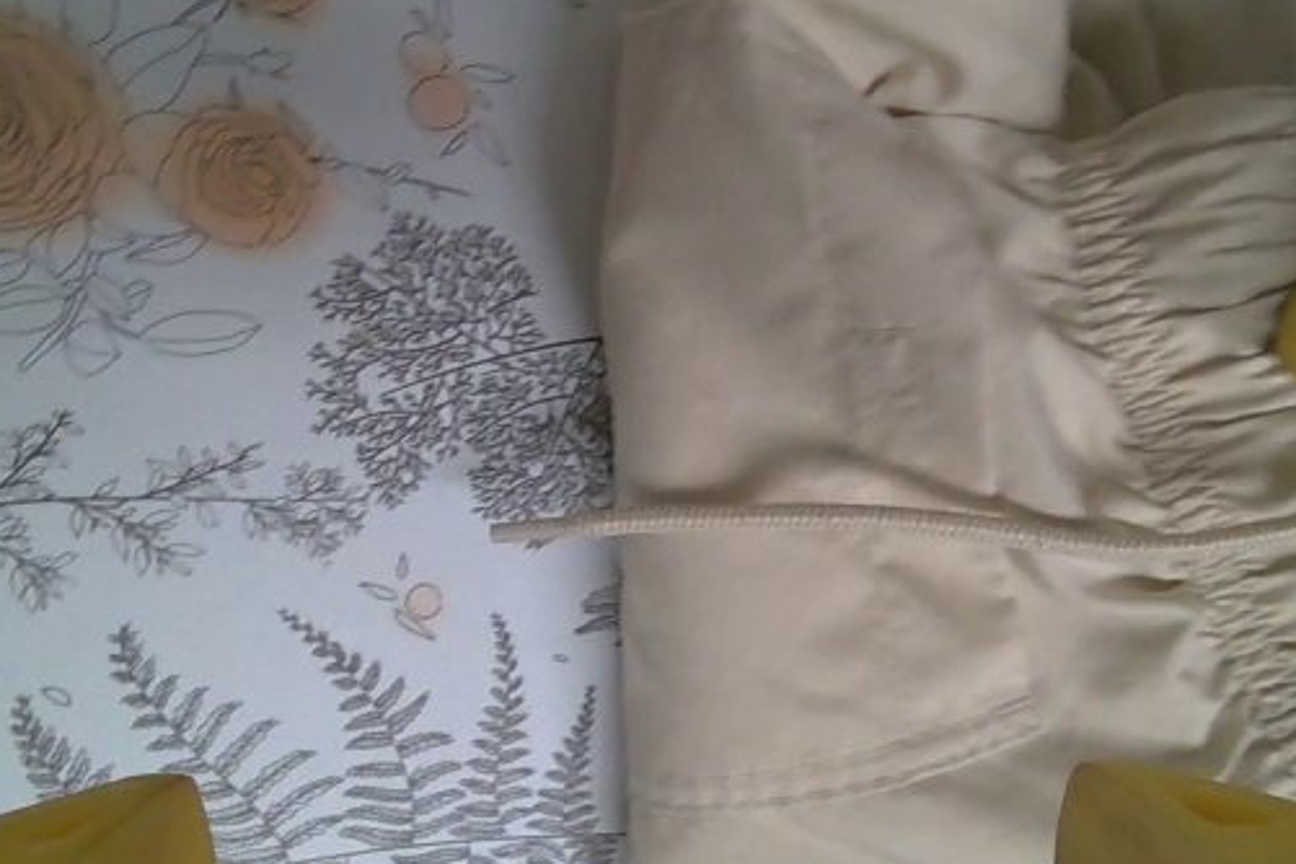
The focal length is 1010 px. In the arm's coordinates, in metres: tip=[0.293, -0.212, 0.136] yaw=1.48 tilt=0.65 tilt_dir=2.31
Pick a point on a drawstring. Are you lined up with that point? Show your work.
Drawstring: pixel (813, 523)
Where the gripper would land, going straight down: (356, 627)
Error right in the picture ≈ 0.071 m
Error up in the picture ≈ 0.021 m
Picture right, in the arm's axes = (cos(yaw), sin(yaw)) = (cos(1.48), sin(1.48)) = (0.091, 0.996)
Picture up, in the arm's axes = (-sin(yaw), cos(yaw)) = (-0.996, 0.091)
Move = error right · picture right + error up · picture up = 0.071 · (0.091, 0.996) + 0.021 · (-0.996, 0.091) = (-0.014, 0.073) m
Target = tip + move = (0.293, -0.212) + (-0.014, 0.073) = (0.279, -0.139) m
Length of the move = √((-0.014)² + 0.073²) = 0.074 m
Lined up (within 0.02 m)? 0.074 ≥ 0.02, so no
